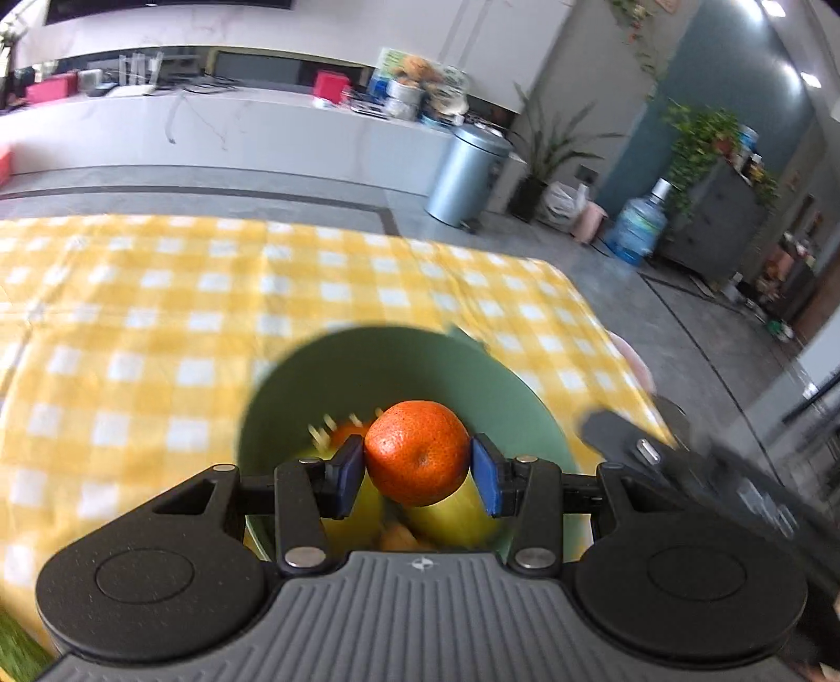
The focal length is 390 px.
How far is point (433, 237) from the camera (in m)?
1.423
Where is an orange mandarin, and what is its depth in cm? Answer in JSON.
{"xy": [416, 453], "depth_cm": 13.0}
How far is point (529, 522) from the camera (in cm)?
7.2
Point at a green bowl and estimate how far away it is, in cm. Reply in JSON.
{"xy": [378, 368], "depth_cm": 26.0}
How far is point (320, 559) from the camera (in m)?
0.060
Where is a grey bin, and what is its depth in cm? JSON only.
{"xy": [465, 179], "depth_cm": 139.1}
